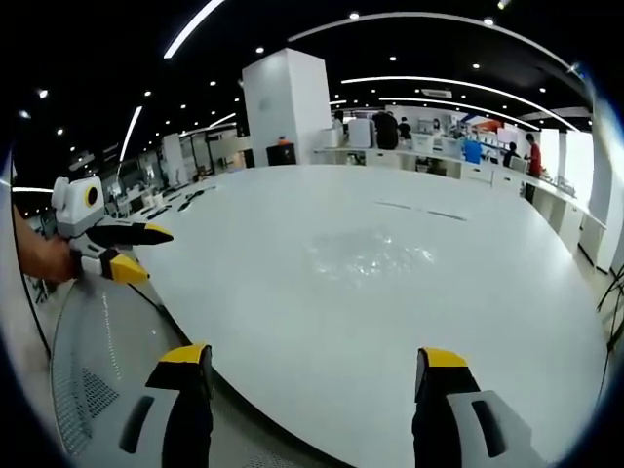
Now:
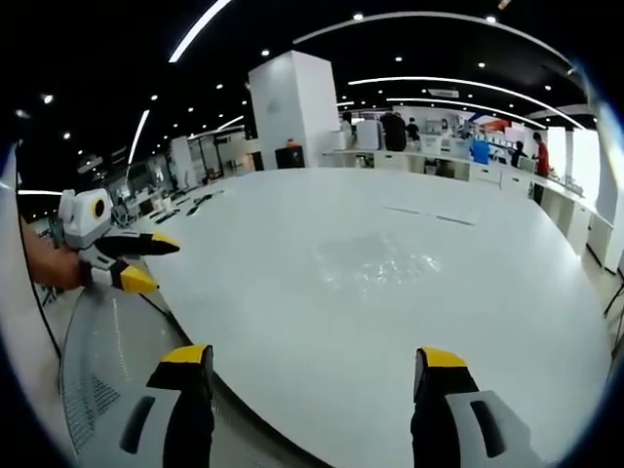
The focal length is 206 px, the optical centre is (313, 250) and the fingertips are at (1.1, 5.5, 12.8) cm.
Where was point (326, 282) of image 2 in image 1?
[320, 274]
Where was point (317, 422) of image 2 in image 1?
[316, 416]
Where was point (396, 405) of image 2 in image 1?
[394, 399]
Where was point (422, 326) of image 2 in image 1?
[417, 320]
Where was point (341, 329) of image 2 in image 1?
[337, 322]
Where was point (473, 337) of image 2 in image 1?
[468, 332]
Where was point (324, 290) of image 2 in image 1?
[318, 285]
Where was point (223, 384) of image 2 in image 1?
[219, 377]
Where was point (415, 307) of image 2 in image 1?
[410, 300]
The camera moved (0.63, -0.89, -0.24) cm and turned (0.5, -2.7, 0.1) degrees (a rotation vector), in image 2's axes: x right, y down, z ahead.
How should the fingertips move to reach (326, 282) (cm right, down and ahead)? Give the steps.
Same point in image 1: (320, 274)
Lens distortion: small
Without the rotation = (320, 274) rotated by (-0.5, 2.7, -0.1) degrees = (330, 276)
Shift in y = 276 - 282 = -6 px, too small to triangulate
Depth by eye: about 33.3 cm
Right of the camera = (x - centre x) * depth / focal length = (326 - 313) * 33.3 / 206 = 2.1 cm
Down from the camera = (y - centre y) * depth / focal length = (282 - 250) * 33.3 / 206 = 5.2 cm
From the fingertips = (right, down, depth) - fingertips = (2.1, 5.2, 33.3) - (1.1, 5.5, 12.8) = (1.0, -0.3, 20.5) cm
Between the fingers? no
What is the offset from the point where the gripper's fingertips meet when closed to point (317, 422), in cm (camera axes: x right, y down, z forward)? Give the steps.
Same point in image 1: (316, 416)
Lens distortion: too large to triangulate
Depth by eye: about 14.7 cm
Right of the camera: about 0.4 cm
Down from the camera: about 16.6 cm
From the fingertips = (right, down, depth) - fingertips = (0.4, 16.6, 14.7) - (1.1, 5.5, 12.8) = (-0.7, 11.1, 1.9) cm
Between the fingers? no
